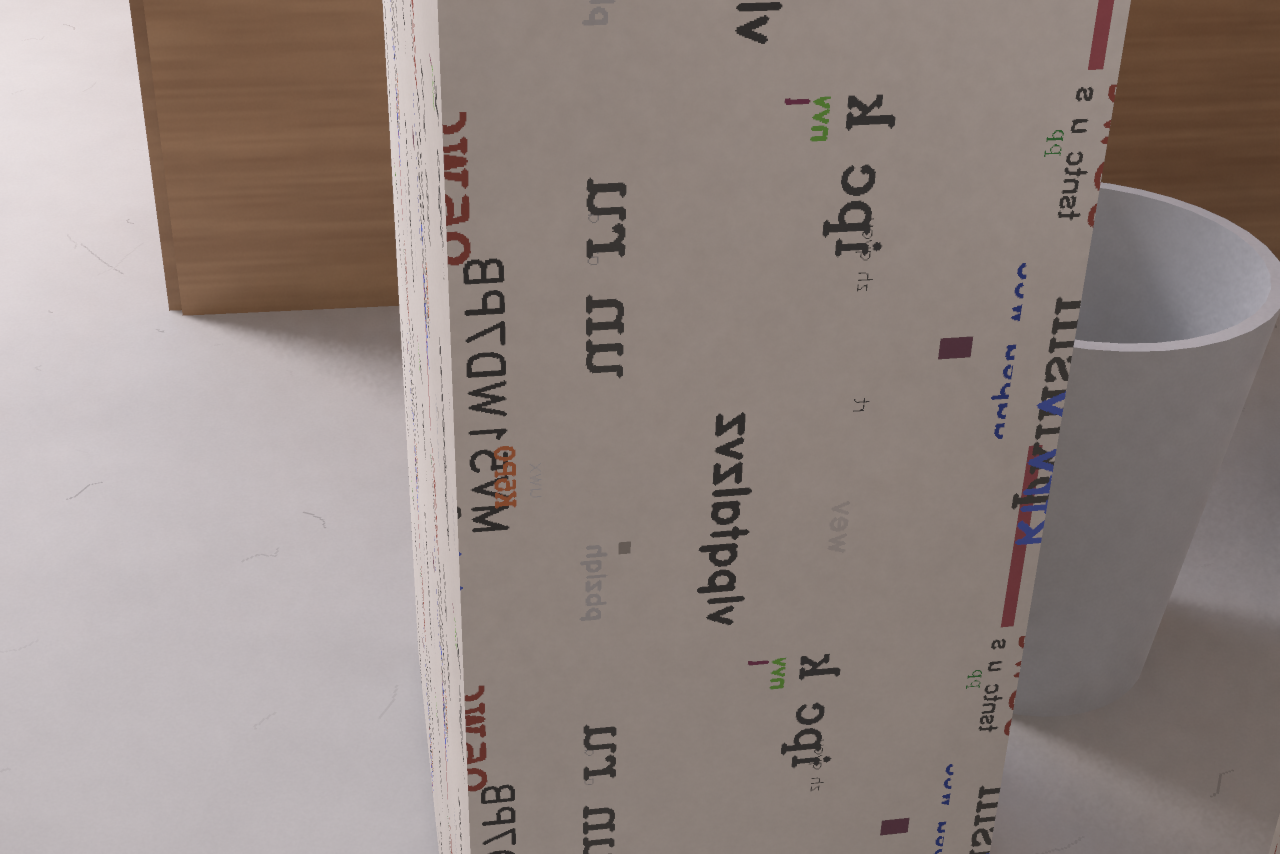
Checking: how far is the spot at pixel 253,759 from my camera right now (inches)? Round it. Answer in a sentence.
From where the picture was taken, the spot at pixel 253,759 is about 14 inches away.
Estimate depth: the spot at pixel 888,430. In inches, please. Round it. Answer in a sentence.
The camera sees the spot at pixel 888,430 at a depth of 7 inches.
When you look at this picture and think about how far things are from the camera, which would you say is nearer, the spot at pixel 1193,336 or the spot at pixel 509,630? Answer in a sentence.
Looking at the spot at pixel 1193,336 and the spot at pixel 509,630, the camera sits closer to the spot at pixel 509,630.
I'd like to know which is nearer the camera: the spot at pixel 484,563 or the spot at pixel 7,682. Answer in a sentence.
Out of the spot at pixel 484,563 and the spot at pixel 7,682, closest to the camera is the spot at pixel 484,563.
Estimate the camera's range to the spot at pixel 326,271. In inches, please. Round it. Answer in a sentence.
The spot at pixel 326,271 sits 20 inches from the camera.
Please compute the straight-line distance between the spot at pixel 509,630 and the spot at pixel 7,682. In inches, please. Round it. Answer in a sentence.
The vector from the spot at pixel 509,630 to the spot at pixel 7,682 has a length of 9 inches.
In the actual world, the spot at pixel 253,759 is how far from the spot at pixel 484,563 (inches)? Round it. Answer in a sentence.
The segment joining the spot at pixel 253,759 and the spot at pixel 484,563 has a length of 8 inches.
